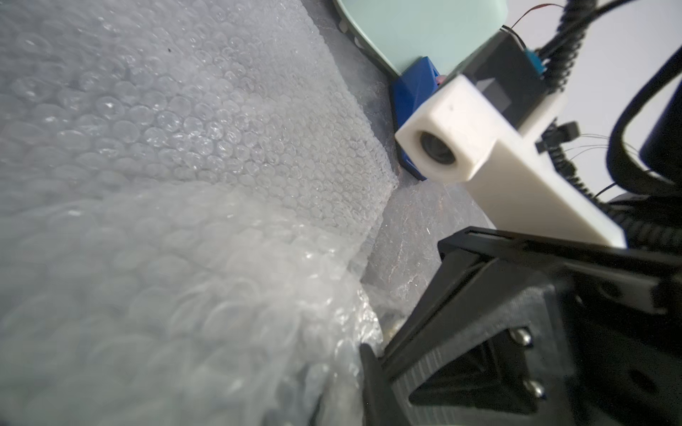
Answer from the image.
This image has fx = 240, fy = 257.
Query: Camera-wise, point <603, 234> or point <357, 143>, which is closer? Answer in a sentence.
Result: Comparing point <603, 234> and point <357, 143>, the smaller distance from the camera belongs to point <603, 234>.
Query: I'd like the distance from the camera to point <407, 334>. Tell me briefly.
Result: Point <407, 334> lies at roughly 0.098 meters from the camera.
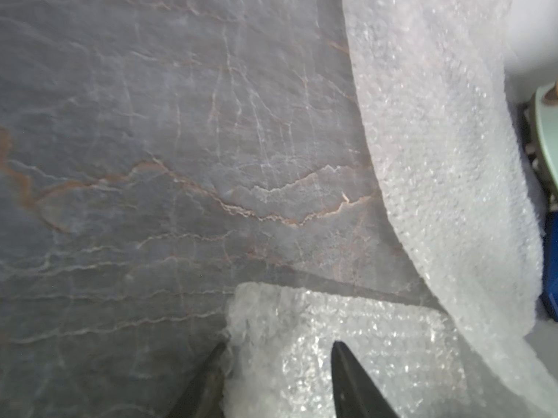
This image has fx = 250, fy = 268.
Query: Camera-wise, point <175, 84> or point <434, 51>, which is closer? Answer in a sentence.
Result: Comparing point <175, 84> and point <434, 51>, the smaller distance from the camera belongs to point <175, 84>.
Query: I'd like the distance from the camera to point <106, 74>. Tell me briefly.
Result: Point <106, 74> lies at roughly 0.079 meters from the camera.
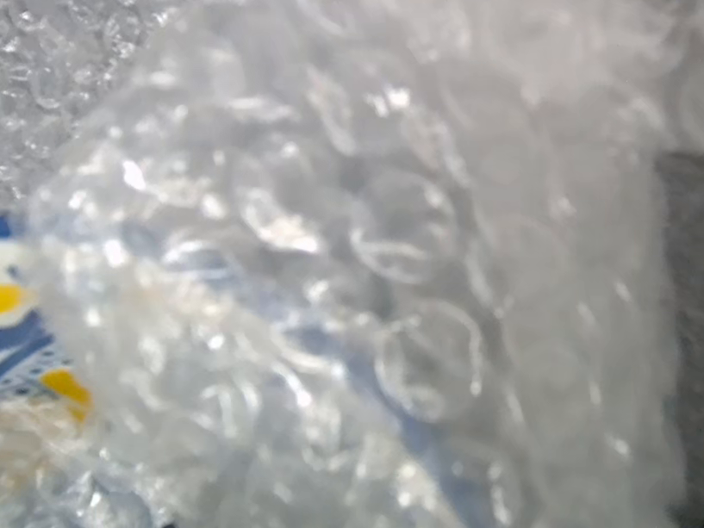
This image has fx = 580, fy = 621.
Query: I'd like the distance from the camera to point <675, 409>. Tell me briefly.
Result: Point <675, 409> lies at roughly 0.093 meters from the camera.
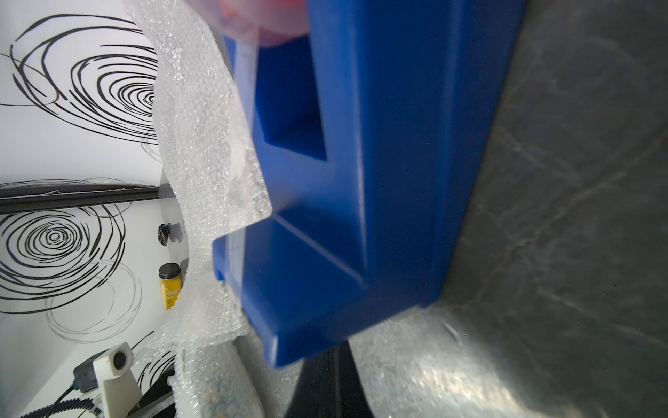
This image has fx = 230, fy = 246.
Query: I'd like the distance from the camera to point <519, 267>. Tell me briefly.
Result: Point <519, 267> lies at roughly 0.072 meters from the camera.
